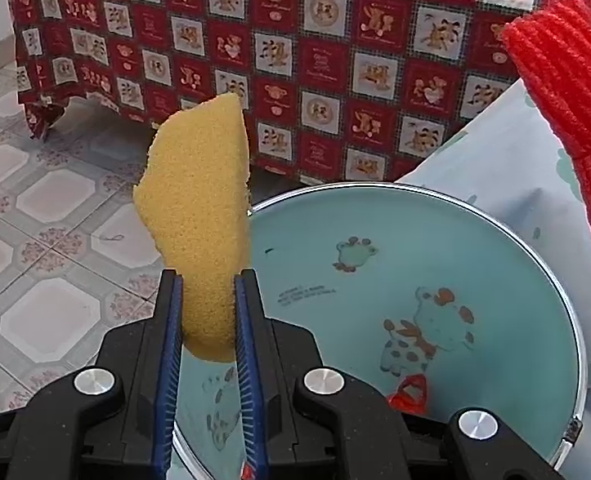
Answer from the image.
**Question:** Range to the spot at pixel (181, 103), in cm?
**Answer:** Roughly 105.8cm from the viewpoint.

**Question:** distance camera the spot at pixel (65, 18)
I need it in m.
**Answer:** About 1.045m from the camera.

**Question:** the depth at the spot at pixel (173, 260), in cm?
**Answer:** Estimated at 12.7cm.

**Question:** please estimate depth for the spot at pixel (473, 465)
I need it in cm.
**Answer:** Maybe 6.4cm.

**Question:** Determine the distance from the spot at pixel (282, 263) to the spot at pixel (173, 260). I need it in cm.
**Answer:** Approximately 21.1cm.

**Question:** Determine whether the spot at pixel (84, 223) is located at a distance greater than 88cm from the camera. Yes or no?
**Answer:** yes

